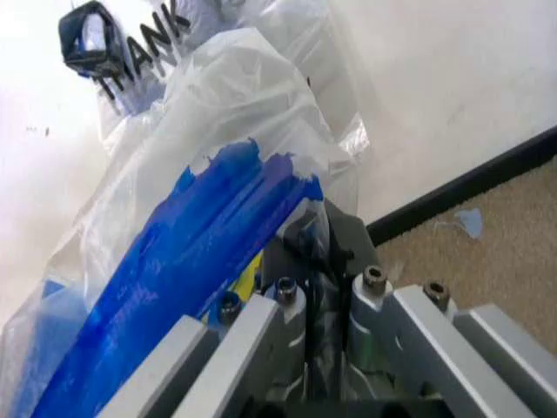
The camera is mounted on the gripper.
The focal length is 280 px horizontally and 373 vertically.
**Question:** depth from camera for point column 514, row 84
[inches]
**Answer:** approximately 17.4 inches

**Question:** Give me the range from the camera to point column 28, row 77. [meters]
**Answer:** approximately 0.367 meters

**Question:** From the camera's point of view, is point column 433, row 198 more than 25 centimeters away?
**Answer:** yes

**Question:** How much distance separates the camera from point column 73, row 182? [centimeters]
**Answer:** approximately 45.1 centimeters

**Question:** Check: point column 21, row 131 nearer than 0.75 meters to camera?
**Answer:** yes

